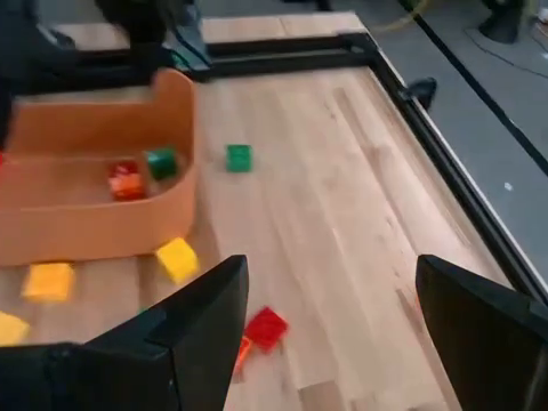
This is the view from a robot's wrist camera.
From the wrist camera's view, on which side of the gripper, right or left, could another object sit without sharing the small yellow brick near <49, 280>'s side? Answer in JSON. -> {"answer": "right"}
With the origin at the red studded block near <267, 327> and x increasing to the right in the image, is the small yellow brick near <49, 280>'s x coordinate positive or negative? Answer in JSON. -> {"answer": "negative"}
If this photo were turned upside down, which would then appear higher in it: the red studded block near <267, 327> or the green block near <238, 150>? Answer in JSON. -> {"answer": "the red studded block"}
